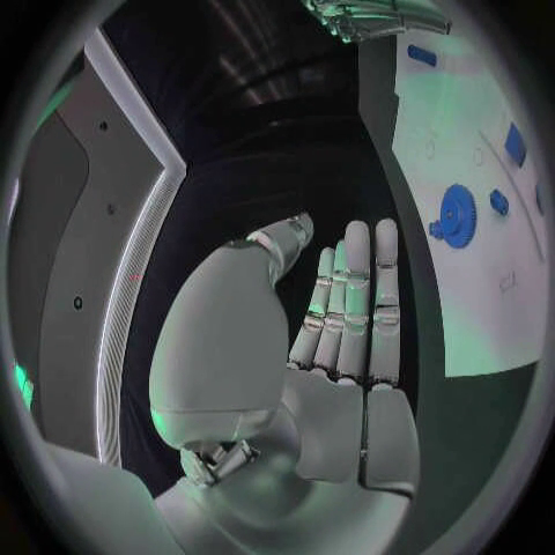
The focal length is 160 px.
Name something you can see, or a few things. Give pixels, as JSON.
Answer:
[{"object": "gear", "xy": [454, 215]}]

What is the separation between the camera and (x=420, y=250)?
0.229 meters
